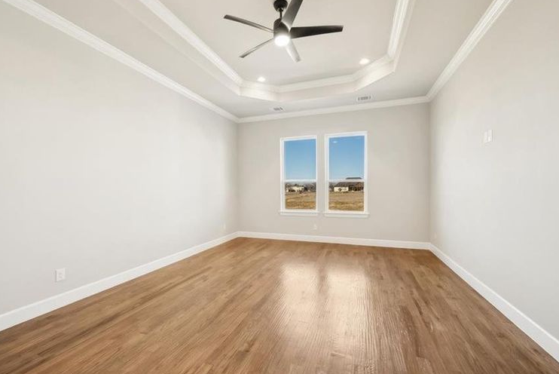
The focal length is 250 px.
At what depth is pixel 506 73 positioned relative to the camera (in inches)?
92.8

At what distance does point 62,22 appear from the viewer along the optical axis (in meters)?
2.42

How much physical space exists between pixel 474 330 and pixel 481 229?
118 centimetres

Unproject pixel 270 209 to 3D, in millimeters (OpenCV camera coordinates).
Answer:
(-222, 525, 5820)

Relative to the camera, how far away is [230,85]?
168 inches

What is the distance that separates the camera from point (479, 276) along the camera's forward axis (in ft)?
9.41

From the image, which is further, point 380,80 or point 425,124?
point 425,124

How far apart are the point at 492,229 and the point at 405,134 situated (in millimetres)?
2806

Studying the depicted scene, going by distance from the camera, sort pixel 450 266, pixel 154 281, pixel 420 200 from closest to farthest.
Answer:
pixel 154 281
pixel 450 266
pixel 420 200

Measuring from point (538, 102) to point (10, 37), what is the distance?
4.28 metres

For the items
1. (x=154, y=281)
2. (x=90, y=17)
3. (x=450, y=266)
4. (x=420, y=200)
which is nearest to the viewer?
(x=90, y=17)

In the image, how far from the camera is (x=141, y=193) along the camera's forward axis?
3.40 m

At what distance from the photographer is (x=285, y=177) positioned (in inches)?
232

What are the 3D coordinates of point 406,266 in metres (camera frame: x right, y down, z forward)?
(1.87, 1.19, 3.80)

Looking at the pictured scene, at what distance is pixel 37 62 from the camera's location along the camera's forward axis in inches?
90.0

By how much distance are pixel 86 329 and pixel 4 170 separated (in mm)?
1518

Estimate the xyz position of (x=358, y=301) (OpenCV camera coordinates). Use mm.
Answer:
(802, 1190, 2607)

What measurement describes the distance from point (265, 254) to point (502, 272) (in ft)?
10.2

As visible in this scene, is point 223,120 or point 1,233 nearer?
point 1,233

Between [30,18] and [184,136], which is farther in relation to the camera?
[184,136]

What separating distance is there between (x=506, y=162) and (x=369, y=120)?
10.1ft

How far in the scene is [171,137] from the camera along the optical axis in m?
3.99

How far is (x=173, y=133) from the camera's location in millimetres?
4039
